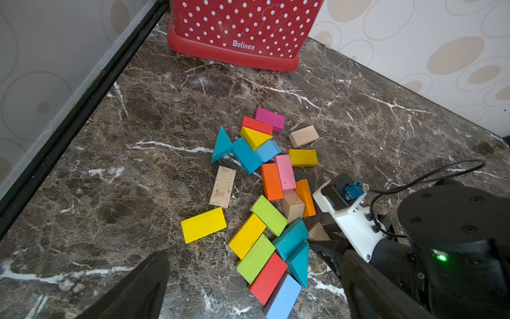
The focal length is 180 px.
farther from lens, the blue block @ (250,162) or the red block @ (263,287): the blue block
object width the red block @ (263,287): 1.2 inches
Euclidean distance the blue block @ (250,162) to the marble @ (130,180): 7.4 inches
